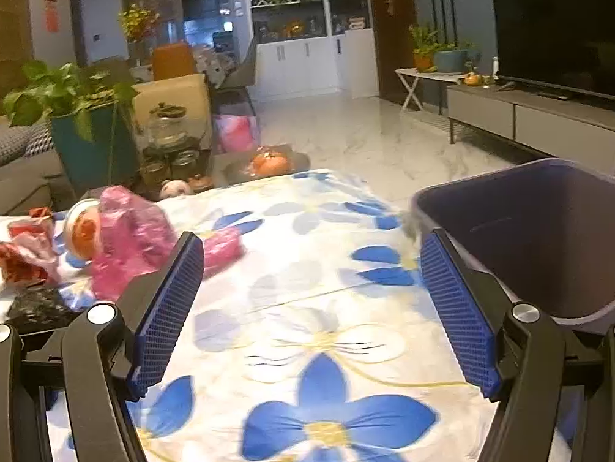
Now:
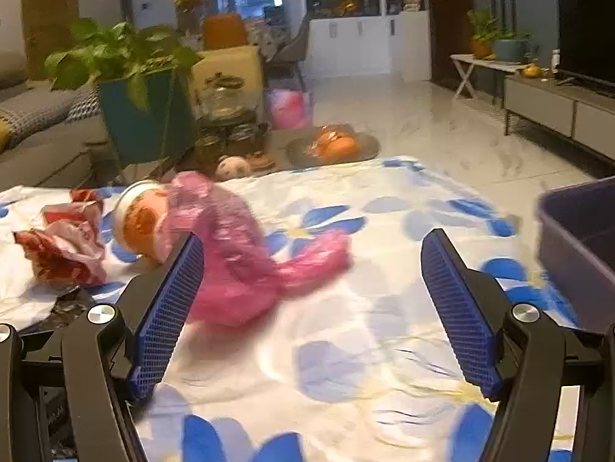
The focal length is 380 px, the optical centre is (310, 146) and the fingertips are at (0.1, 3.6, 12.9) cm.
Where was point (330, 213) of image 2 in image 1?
[236, 218]
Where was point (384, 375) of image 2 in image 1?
[253, 331]
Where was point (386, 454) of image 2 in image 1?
[248, 387]
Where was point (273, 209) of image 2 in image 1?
[196, 218]
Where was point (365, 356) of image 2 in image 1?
[241, 318]
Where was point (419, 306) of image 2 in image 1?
[290, 281]
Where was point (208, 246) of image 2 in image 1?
[129, 241]
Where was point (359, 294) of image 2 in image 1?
[244, 274]
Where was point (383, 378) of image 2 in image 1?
[251, 333]
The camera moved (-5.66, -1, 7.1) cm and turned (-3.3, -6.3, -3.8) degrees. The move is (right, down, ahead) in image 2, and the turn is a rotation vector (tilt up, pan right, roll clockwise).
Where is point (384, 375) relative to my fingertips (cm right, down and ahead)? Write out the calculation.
Same point in image 1: (253, 331)
Lens distortion: too large to triangulate
Estimated depth ≈ 16.5 cm
Right of the camera ≈ 3.7 cm
Down from the camera ≈ 11.6 cm
Offset = (right, down, depth) - fingertips = (3.7, 11.6, 16.5) - (0.1, 3.6, 12.9) = (3.6, 8.0, 3.6) cm
Is that point where the fingertips would close? no
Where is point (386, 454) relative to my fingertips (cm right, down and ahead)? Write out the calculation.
Same point in image 1: (248, 387)
Lens distortion: too large to triangulate
Estimated depth ≈ 12.3 cm
Right of the camera ≈ 3.3 cm
Down from the camera ≈ 13.5 cm
Offset = (right, down, depth) - fingertips = (3.3, 13.5, 12.3) - (0.1, 3.6, 12.9) = (3.2, 9.9, -0.6) cm
Is that point where the fingertips would close? no
